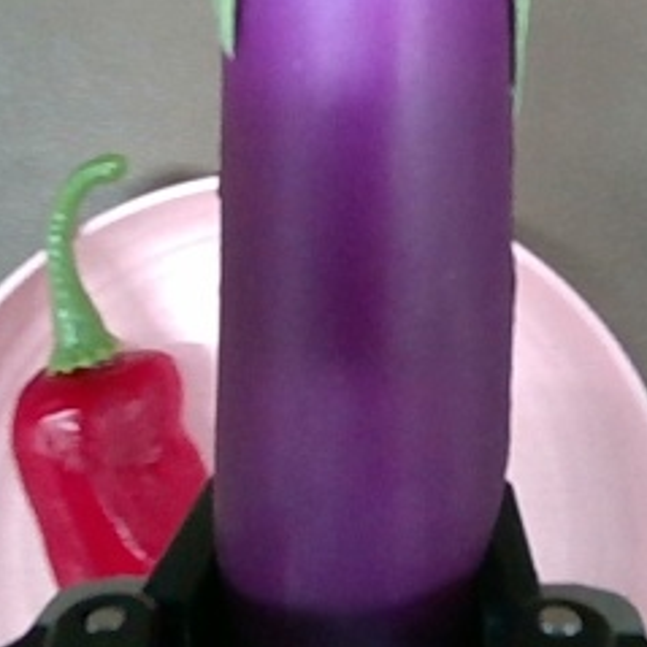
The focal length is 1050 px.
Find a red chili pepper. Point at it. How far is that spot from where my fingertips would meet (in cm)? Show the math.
Where the fingertips would meet: pixel (356, 579), depth ≈ 16.4 cm
Red chili pepper: pixel (109, 466), depth ≈ 24.0 cm
Ahead = object depth - fingertip depth = 24.0 - 16.4 = 7.6 cm
Right of the fingertips ≈ -6.2 cm
Down from the fingertips ≈ 0.3 cm
Straight-line distance = sqrt(ahead^2 + right^2 + down^2) = sqrt(7.6^2 + (-6.2)^2 + 0.3^2) = 9.8 cm
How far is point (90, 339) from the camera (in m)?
0.246
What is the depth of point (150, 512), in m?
0.245
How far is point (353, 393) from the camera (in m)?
0.110
